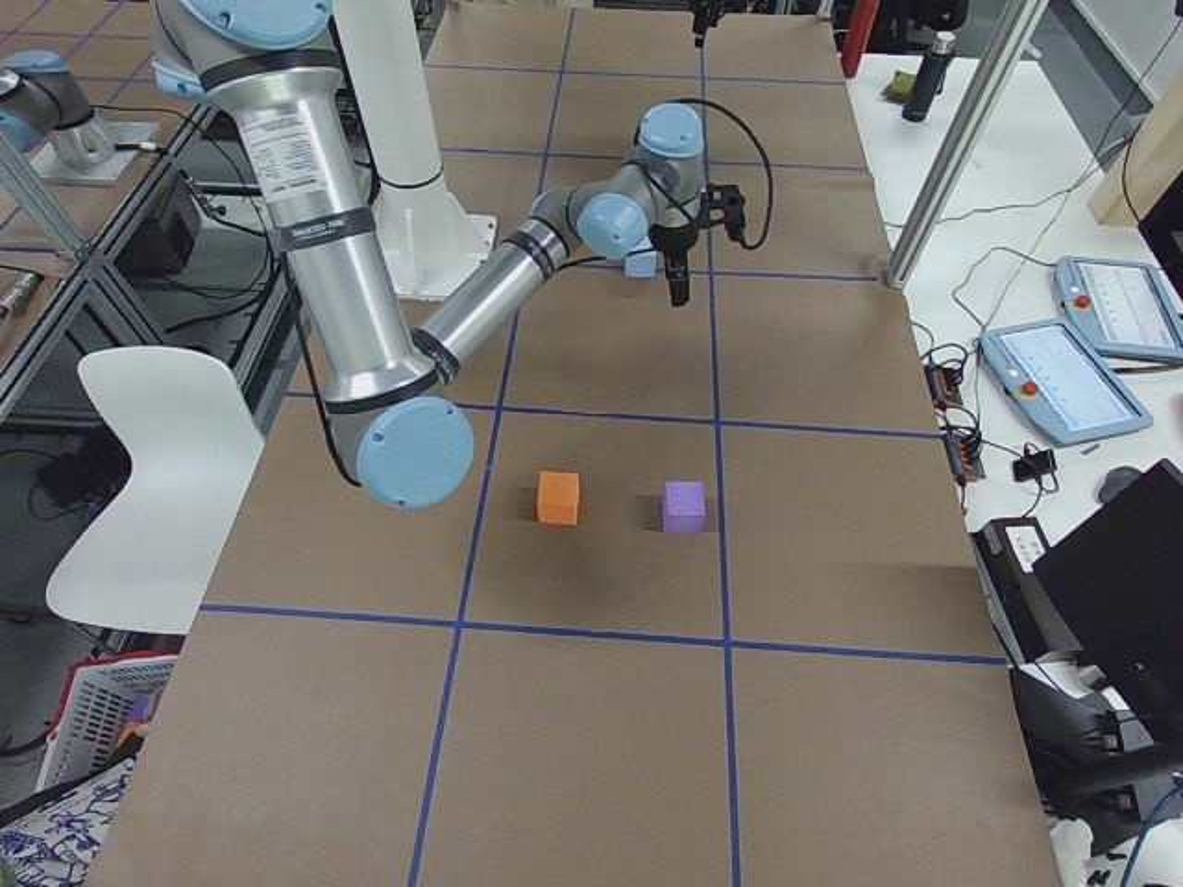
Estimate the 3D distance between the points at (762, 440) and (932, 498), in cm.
29.2
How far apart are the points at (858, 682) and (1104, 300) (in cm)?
114.9
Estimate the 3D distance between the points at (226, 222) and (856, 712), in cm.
271.9
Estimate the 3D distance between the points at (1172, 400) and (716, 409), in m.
0.962
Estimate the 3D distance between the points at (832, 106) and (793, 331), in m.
0.874
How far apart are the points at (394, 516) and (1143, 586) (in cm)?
103.8
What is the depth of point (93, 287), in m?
1.554
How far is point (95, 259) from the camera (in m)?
1.554
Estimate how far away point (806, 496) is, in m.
1.145
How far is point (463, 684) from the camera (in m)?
0.969
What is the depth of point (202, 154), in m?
1.803
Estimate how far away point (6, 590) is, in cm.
179.5
